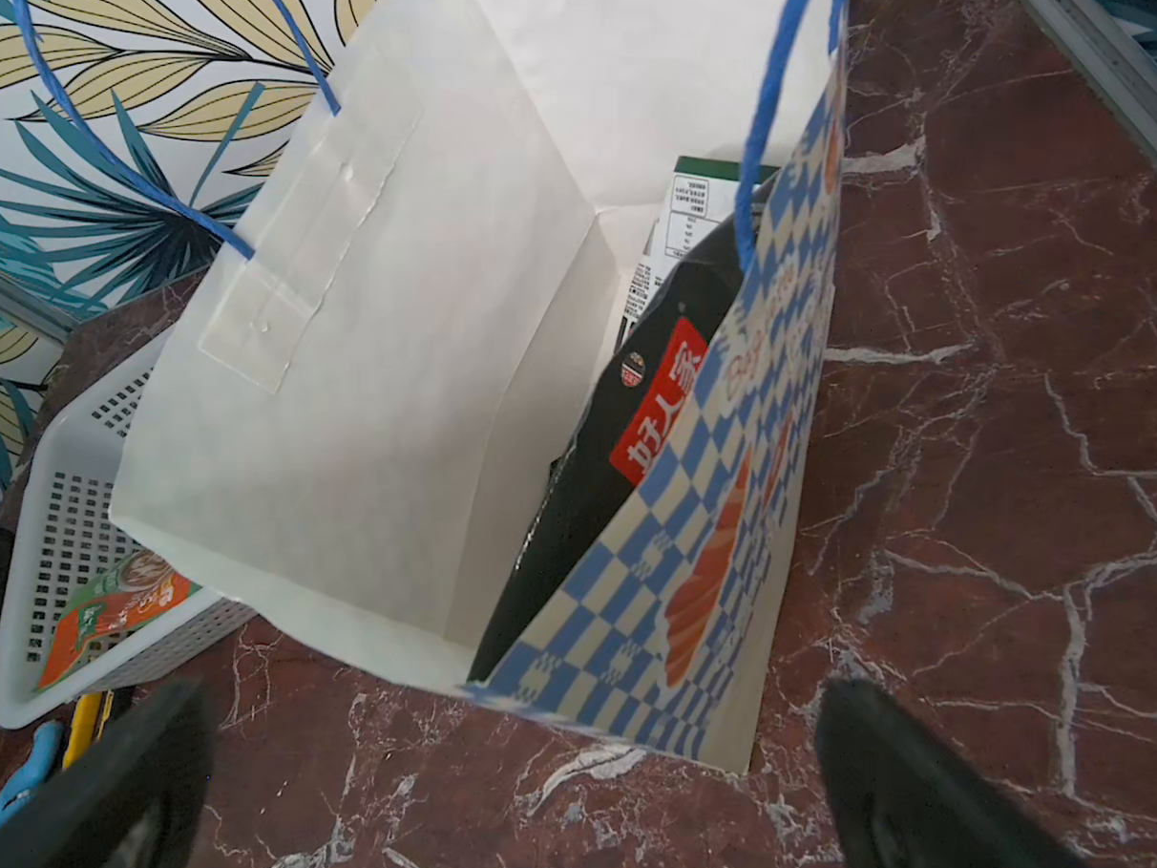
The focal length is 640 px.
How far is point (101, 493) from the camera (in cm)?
60.0
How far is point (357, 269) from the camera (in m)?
0.315
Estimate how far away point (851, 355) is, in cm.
40.6
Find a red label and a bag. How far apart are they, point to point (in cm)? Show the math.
Red label: at (683, 349), depth: about 18.5 cm
Bag: at (384, 365), depth: about 33.2 cm
Offset in the image plane: about 11.5 cm
Depth offset = 33.2 - 18.5 = 14.7 cm
Distance = sqrt(offset in the image plane^2 + depth offset^2) = sqrt(11.5^2 + 14.7^2) = 18.7 cm
